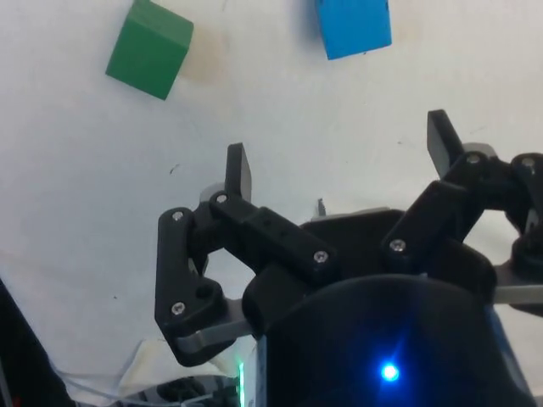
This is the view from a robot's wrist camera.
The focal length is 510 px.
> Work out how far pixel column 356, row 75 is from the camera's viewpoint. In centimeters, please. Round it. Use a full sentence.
Pixel column 356, row 75 lies at roughly 46 centimeters from the camera.
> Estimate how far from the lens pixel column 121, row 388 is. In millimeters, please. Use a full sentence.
The depth of pixel column 121, row 388 is 757 millimeters.
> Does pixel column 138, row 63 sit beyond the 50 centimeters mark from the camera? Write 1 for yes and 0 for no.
0
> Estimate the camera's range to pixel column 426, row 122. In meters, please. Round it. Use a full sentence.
In this image, the depth of pixel column 426, row 122 is roughly 0.49 meters.
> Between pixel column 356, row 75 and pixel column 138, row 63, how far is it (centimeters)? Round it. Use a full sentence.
The segment joining pixel column 138, row 63 and pixel column 356, row 75 has a length of 19 centimeters.
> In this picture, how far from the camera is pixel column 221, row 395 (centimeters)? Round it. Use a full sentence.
The estimated depth of pixel column 221, row 395 from the camera is 77 centimeters.
